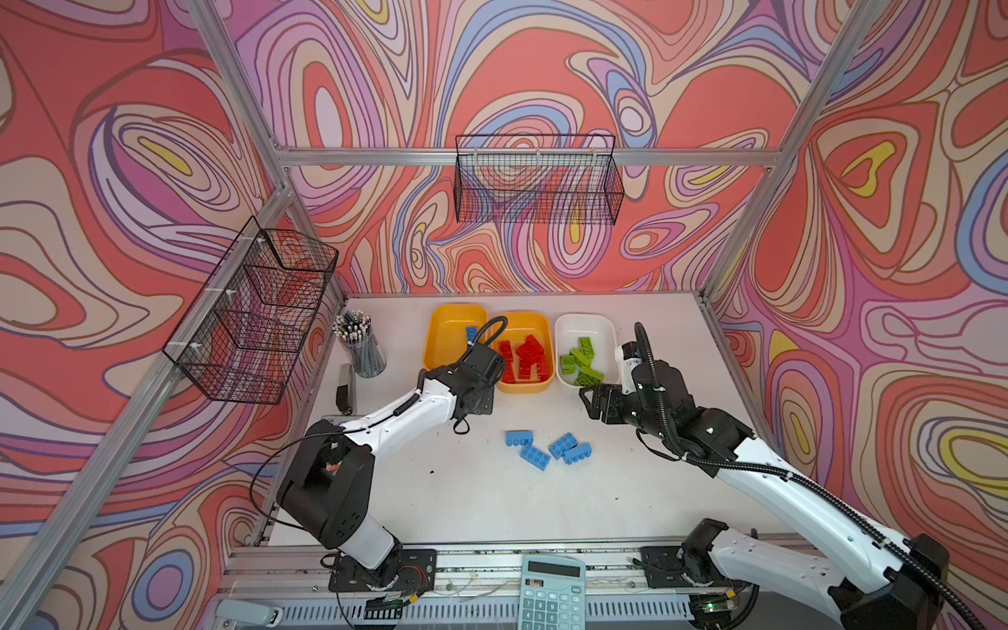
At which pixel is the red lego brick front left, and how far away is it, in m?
(544, 368), 1.041 m
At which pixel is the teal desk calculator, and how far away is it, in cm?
(553, 587), 70.9 cm
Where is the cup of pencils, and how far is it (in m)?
(353, 329), 0.915 m
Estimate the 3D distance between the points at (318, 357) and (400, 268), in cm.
36.1
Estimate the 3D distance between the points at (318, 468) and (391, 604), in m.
0.40
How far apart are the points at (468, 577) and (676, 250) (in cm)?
102.4
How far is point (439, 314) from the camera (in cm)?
112.3
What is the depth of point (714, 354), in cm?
111.0
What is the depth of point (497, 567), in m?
0.76
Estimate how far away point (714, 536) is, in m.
0.65
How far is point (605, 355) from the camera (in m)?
1.08
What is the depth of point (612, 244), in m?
1.16
